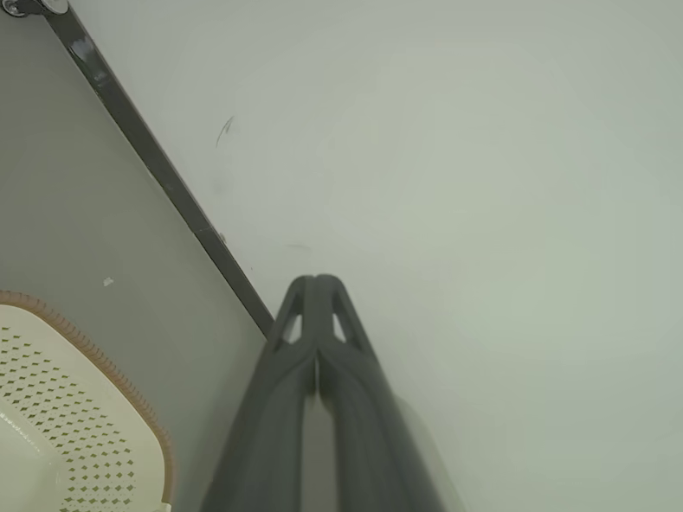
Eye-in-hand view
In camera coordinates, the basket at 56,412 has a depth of 43 centimeters.
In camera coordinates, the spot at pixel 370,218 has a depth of 77 centimeters.
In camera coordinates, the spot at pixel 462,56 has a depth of 59 centimeters.
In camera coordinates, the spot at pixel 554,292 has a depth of 81 centimeters.
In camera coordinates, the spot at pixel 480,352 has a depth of 94 centimeters.
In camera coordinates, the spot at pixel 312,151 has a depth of 70 centimeters.
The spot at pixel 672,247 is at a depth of 73 centimeters.
